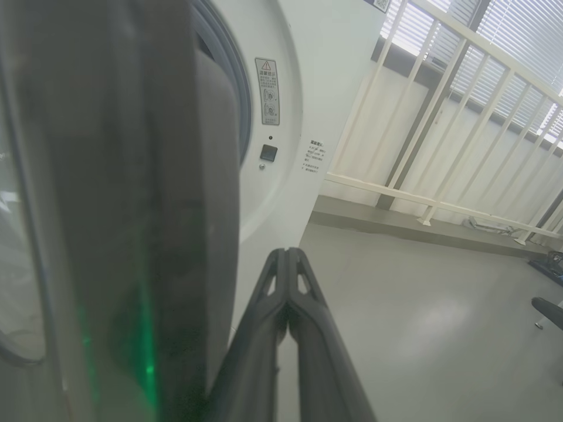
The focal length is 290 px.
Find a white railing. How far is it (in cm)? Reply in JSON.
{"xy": [532, 186], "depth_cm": 217.8}
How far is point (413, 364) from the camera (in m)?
0.816
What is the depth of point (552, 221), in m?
2.457
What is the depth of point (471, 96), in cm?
160.8
